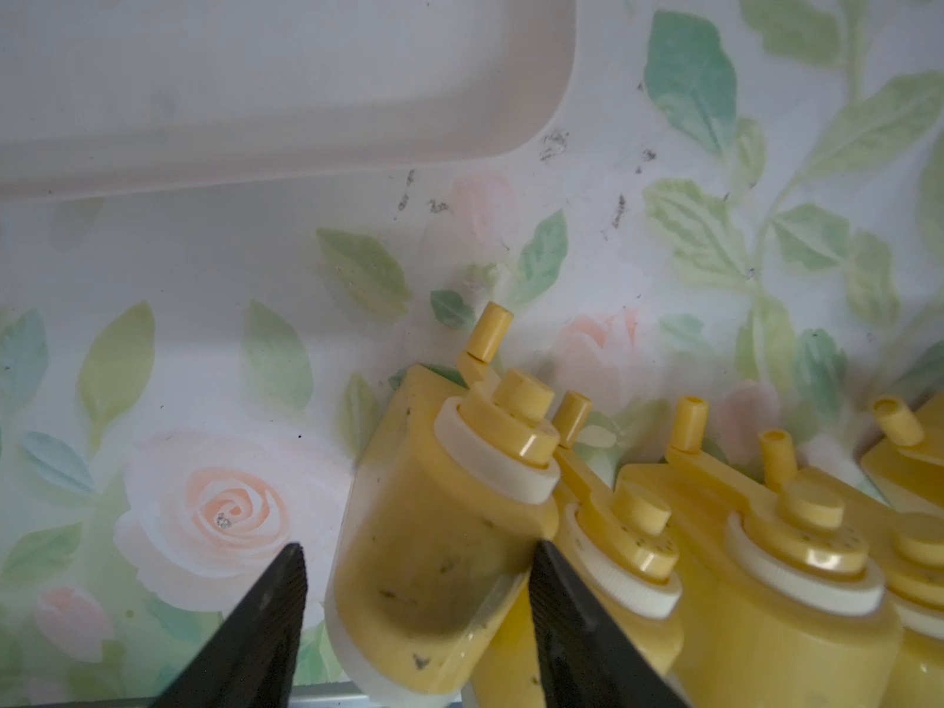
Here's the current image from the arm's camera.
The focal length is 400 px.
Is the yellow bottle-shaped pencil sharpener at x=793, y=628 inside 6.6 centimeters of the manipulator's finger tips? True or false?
False.
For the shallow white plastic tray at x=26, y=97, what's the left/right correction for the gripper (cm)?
Left: 14.1 centimeters.
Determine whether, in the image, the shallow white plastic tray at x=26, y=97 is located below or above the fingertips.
Above.
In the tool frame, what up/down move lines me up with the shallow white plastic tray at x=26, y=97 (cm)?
Up: 9.8 centimeters.
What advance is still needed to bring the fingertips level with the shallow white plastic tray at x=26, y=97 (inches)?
Approximately 4.0 inches.
